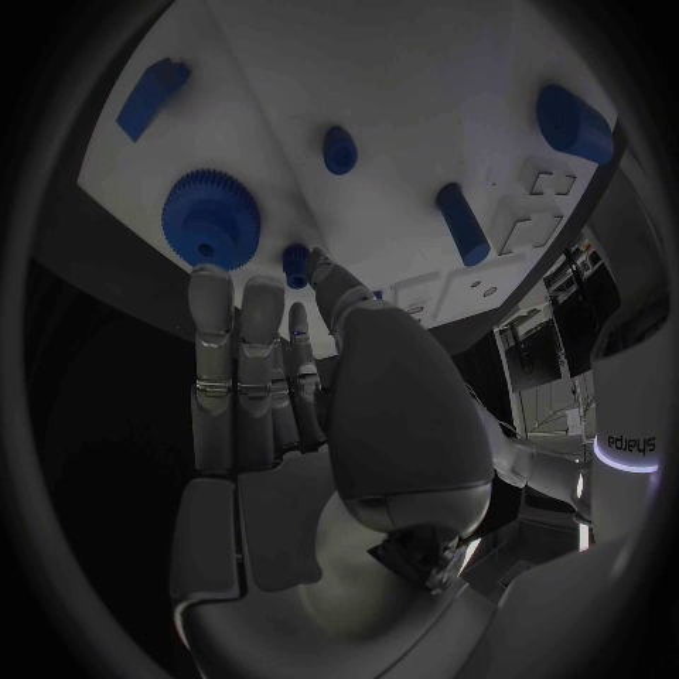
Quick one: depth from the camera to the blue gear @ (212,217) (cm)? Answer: 8 centimeters
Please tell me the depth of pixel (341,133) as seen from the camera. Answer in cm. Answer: 6 centimeters
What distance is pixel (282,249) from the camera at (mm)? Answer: 132 millimeters
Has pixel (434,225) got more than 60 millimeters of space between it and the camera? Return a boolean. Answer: true
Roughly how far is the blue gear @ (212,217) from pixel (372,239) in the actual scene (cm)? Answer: 10 centimeters
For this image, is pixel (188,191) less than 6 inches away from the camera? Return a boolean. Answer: true
